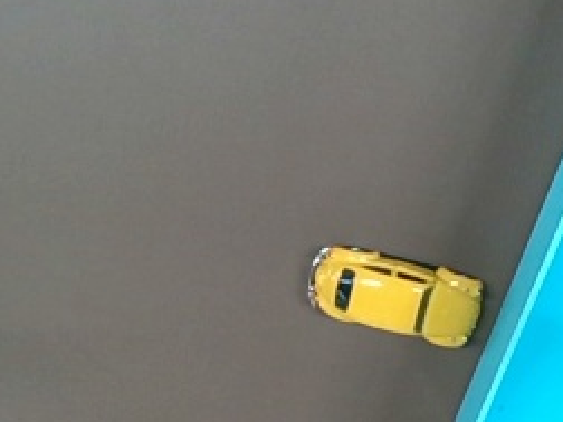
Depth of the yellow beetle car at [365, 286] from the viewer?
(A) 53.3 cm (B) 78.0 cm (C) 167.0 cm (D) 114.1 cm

(A) 53.3 cm

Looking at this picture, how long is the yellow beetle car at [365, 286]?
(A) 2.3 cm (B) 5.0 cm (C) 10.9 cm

(C) 10.9 cm

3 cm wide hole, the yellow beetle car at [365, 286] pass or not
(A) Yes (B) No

(B) No

